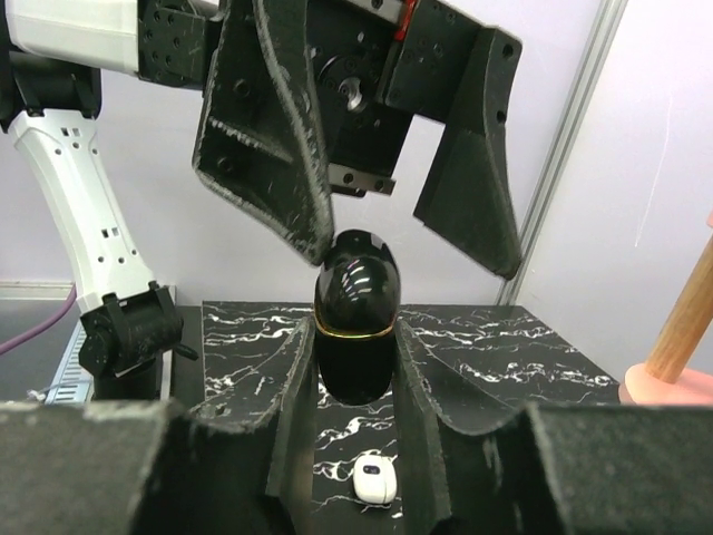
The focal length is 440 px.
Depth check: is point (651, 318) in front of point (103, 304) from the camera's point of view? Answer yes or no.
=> No.
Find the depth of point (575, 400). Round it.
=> About 70 cm.
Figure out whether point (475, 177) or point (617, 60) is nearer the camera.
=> Point (475, 177).
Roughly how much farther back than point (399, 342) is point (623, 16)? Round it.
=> About 66 cm.
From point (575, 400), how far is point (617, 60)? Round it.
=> About 61 cm.
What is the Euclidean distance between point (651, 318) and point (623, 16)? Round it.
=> About 54 cm.
